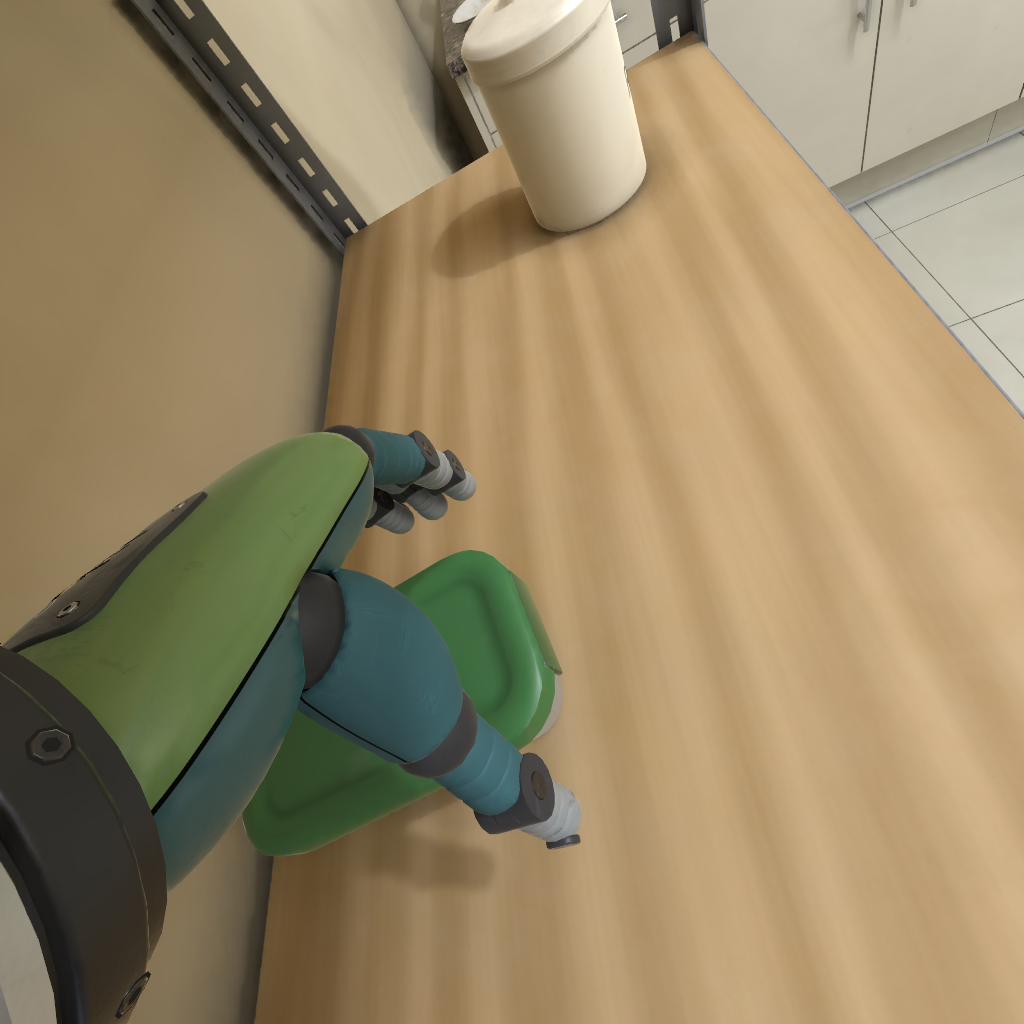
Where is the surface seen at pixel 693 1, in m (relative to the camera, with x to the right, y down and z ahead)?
(0.175, -0.492, 0.489)

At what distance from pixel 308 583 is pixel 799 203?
417 mm

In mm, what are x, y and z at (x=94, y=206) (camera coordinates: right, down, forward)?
(-290, -213, 352)

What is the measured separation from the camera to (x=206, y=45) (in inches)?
19.10

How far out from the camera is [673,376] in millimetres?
332

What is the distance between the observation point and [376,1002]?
0.244 meters

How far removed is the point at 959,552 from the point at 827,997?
182 millimetres

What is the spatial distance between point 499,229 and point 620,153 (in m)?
0.140

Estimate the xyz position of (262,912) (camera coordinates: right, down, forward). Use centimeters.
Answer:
(-15.0, 24.2, 30.5)

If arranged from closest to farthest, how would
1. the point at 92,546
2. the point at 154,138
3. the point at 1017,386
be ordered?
1. the point at 92,546
2. the point at 154,138
3. the point at 1017,386

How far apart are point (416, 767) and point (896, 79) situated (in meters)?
1.892

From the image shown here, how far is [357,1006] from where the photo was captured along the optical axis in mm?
247

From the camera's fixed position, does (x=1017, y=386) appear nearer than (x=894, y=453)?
No

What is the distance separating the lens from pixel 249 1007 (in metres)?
0.283

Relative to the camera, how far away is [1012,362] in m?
1.199

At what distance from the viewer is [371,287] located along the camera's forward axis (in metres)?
0.562

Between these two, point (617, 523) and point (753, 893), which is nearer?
point (753, 893)

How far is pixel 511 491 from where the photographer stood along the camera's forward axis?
34.8 centimetres

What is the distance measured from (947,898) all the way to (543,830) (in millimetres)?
159

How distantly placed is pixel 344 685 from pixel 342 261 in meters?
0.700

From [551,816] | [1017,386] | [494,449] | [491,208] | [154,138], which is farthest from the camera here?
[1017,386]

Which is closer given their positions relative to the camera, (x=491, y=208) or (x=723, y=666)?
(x=723, y=666)

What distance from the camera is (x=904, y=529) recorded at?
23.6cm
